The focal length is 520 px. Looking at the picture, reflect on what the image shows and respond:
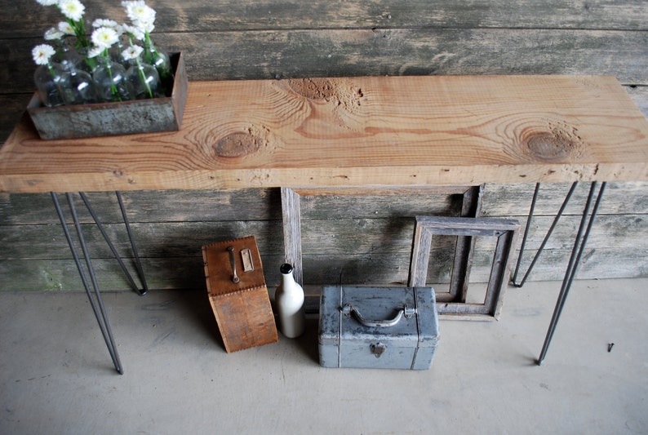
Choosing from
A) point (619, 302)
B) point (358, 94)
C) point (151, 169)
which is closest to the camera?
point (151, 169)

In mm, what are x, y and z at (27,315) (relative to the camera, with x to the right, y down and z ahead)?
(-1216, 402, 2119)

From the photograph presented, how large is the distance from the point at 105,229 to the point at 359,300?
3.32 feet

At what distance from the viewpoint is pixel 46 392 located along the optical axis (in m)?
1.85

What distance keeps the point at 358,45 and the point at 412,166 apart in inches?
19.4

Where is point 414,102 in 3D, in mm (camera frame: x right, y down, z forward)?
(255, -325, 1459)

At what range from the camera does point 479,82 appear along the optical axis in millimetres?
1529

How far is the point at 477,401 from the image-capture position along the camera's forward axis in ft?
5.92

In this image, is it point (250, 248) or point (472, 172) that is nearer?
point (472, 172)

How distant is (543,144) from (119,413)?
1604 mm

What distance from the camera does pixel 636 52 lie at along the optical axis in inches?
62.1

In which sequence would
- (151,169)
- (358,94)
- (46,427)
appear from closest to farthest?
(151,169) → (358,94) → (46,427)

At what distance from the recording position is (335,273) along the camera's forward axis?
7.04ft

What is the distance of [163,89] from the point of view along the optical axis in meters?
1.37

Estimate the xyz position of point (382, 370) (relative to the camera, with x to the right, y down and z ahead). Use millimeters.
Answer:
(214, 562, 1892)

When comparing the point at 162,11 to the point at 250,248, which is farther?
the point at 250,248

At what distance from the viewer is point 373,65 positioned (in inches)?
62.2

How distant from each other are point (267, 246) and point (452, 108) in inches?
36.9

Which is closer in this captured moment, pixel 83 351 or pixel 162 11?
pixel 162 11

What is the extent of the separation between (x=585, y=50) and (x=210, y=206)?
53.0 inches

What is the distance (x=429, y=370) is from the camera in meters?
1.89

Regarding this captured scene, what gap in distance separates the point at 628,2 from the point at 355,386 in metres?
1.49

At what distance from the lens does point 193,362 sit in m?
1.93
